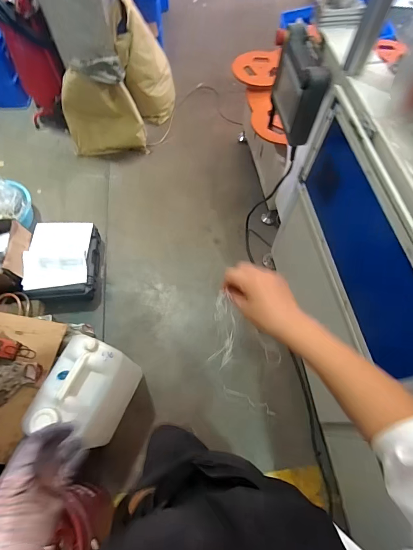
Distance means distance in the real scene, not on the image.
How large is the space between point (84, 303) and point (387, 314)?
1303mm

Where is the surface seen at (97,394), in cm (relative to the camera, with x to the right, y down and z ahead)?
(-35.5, 38.9, 98.0)

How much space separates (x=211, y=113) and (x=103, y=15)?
30.62 inches

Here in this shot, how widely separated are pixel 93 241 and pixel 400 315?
135.0cm

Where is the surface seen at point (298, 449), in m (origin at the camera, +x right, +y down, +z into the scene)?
(0.387, 0.737, 1.269)

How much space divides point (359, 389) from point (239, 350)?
1.030 m

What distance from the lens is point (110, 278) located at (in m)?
1.589

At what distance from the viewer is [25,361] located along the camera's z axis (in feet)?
3.928

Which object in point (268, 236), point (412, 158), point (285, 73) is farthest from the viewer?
point (268, 236)

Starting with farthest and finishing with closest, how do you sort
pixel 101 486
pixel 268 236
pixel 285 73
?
pixel 268 236 > pixel 101 486 > pixel 285 73

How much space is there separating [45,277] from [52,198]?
24.95 inches

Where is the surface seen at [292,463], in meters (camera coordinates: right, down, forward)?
(0.359, 0.787, 1.254)

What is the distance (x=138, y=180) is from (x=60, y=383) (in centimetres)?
135.4

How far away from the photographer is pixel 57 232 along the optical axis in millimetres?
1520

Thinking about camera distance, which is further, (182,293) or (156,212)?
(156,212)

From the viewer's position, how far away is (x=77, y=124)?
173.1 cm

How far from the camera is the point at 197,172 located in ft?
6.414

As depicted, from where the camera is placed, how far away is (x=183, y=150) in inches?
78.79

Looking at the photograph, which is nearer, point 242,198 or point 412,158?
point 412,158

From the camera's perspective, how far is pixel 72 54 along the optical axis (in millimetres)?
1641

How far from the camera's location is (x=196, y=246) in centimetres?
171.6

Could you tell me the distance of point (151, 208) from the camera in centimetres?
183.8

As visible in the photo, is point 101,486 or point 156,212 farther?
point 156,212
